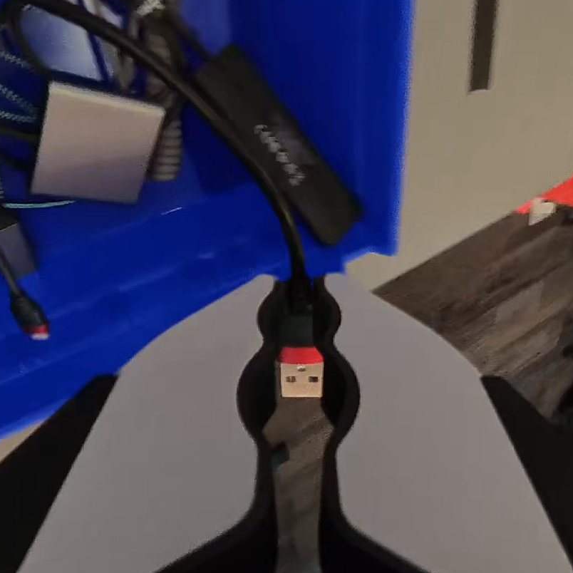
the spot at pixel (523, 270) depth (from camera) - 209.8 cm
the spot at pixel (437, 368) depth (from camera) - 9.6 cm
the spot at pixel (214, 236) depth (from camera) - 32.0 cm
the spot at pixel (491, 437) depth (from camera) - 8.2 cm
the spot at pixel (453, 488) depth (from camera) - 7.3 cm
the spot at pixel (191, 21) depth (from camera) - 30.1 cm
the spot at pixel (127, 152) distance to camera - 28.1 cm
